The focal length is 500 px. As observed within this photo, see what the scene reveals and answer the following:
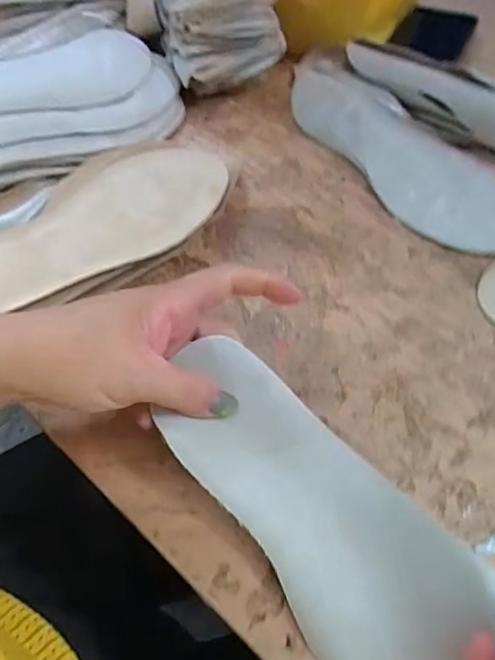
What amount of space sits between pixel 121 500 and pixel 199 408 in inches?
2.75

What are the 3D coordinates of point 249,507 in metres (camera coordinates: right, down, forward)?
(0.001, 0.092, 0.250)

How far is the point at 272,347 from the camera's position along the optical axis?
33.1 cm

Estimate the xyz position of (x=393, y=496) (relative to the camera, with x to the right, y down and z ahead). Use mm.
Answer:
(75, 87, 254)

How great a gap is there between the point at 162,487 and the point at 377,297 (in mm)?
201

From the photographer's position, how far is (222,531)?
0.840 ft

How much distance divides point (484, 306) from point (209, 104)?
32.2 cm

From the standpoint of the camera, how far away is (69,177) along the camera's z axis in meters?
0.42

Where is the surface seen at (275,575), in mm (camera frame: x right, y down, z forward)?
(14, 124, 242)

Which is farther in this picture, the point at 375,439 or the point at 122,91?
the point at 122,91

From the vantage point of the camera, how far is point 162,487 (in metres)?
0.27

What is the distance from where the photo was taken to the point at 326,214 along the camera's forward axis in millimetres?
419

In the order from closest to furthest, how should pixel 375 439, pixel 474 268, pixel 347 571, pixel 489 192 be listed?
1. pixel 347 571
2. pixel 375 439
3. pixel 474 268
4. pixel 489 192

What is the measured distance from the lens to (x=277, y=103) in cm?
51.8

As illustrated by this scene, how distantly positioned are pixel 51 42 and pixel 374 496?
0.50 m

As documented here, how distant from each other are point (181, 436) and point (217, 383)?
0.04m

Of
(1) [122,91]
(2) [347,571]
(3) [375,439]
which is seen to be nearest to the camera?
(2) [347,571]

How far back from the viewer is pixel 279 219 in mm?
409

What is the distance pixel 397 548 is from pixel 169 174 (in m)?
0.32

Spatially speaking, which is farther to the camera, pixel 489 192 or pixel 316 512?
pixel 489 192

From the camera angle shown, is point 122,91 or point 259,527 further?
point 122,91

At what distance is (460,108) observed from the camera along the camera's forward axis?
0.48 metres

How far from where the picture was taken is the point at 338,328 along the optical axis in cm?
34.7
